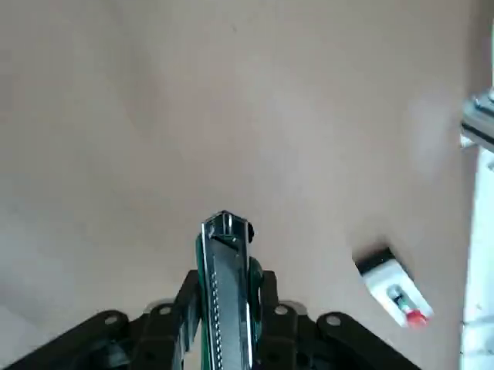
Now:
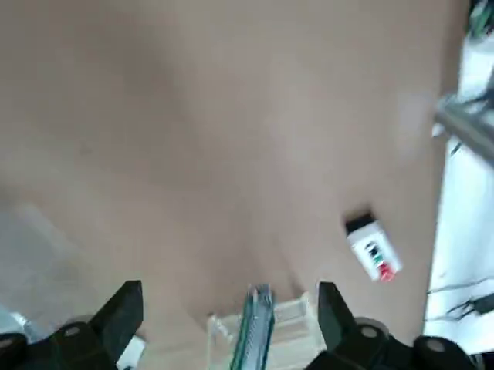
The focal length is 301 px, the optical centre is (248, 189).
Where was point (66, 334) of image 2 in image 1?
on the gripper
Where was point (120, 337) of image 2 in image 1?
on the gripper
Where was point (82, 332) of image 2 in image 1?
on the gripper
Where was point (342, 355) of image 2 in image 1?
on the gripper
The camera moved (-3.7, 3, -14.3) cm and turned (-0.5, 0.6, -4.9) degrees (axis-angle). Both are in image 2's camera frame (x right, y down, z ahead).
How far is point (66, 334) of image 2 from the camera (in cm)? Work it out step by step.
Same point in image 1: it moves with the camera, so can't triangulate
Depth ≈ 9.5 cm
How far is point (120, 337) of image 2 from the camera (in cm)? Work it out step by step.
Same point in image 1: it moves with the camera, so can't triangulate
Depth ≈ 12.0 cm
